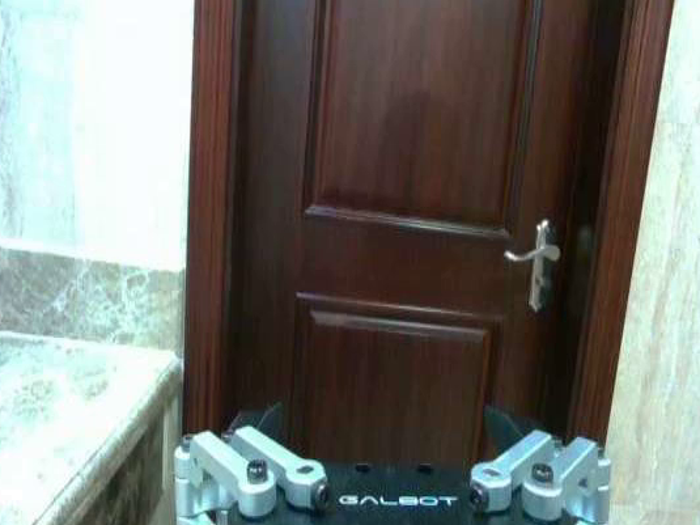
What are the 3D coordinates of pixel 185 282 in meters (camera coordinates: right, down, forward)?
(-0.297, 0.027, 0.772)

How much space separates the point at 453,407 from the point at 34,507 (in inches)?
29.01

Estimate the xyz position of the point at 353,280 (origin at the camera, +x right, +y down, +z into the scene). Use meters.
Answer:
(0.009, 0.028, 0.878)

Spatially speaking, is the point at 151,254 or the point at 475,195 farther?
the point at 475,195

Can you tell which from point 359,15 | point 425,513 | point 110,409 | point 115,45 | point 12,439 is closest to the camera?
point 425,513

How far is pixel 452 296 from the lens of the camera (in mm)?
893

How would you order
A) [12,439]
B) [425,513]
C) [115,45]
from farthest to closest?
[115,45] > [12,439] > [425,513]

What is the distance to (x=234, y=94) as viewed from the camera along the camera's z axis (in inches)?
29.62

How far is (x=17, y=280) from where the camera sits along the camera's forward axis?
755 millimetres

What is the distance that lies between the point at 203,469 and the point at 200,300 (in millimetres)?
654

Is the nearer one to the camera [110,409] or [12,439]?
[12,439]

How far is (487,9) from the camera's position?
0.842 metres

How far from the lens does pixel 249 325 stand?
0.879 metres

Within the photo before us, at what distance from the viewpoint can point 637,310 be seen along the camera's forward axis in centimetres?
81.8

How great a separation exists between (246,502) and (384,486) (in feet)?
0.137

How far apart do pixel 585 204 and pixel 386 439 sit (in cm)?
55.5

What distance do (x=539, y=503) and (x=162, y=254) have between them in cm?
77.1

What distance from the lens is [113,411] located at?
0.614 metres

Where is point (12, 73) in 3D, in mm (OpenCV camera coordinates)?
(-571, -239, 736)

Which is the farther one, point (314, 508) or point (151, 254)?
point (151, 254)

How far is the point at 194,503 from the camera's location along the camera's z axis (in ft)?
0.500

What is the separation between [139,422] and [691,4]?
3.575 ft

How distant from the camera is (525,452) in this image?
136 millimetres
